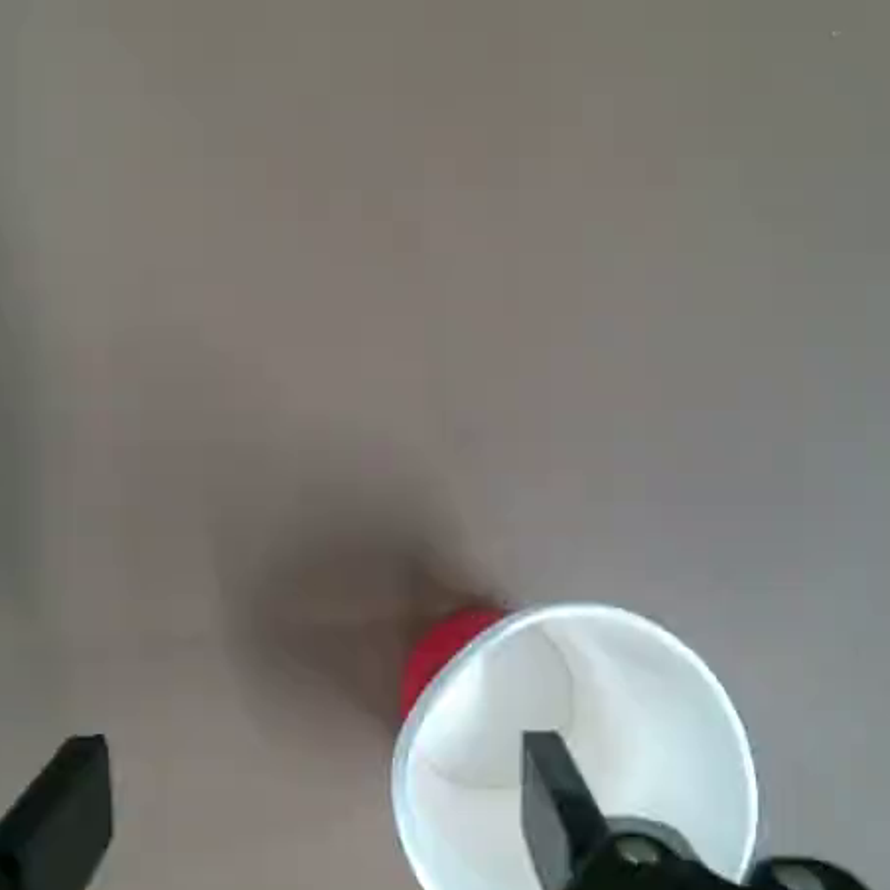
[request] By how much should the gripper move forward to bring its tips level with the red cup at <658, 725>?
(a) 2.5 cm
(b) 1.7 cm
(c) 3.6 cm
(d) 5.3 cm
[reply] c
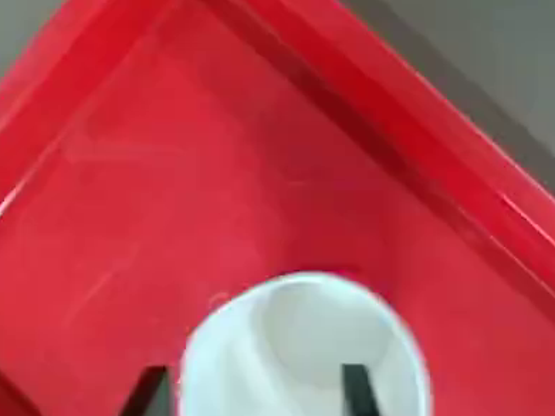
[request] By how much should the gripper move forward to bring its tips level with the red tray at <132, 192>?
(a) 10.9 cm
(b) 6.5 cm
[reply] a
